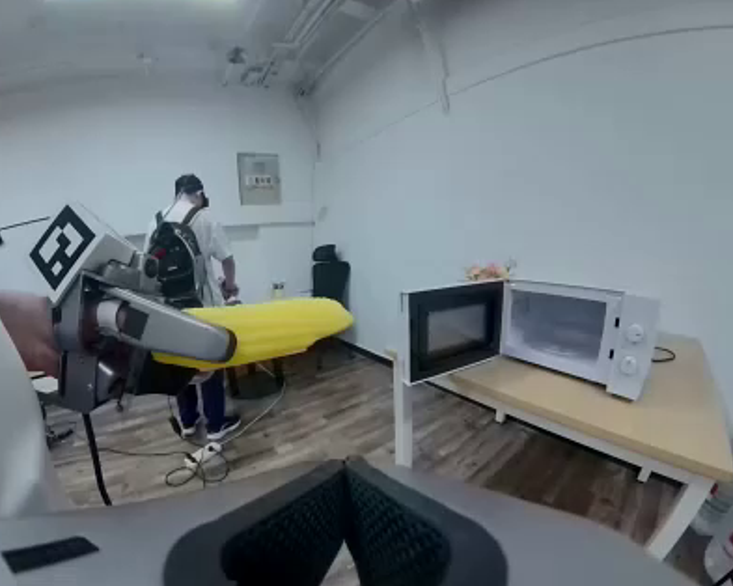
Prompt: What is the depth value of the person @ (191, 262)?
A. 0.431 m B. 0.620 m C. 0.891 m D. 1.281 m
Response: D. 1.281 m

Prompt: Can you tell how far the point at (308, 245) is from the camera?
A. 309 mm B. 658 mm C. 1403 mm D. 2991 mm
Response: D. 2991 mm

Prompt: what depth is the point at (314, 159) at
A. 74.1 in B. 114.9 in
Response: B. 114.9 in

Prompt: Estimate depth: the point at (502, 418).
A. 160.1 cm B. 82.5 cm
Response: A. 160.1 cm

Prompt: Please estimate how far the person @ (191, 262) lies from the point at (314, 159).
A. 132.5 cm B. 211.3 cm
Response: B. 211.3 cm

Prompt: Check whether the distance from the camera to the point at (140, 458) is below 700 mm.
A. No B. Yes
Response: A. No

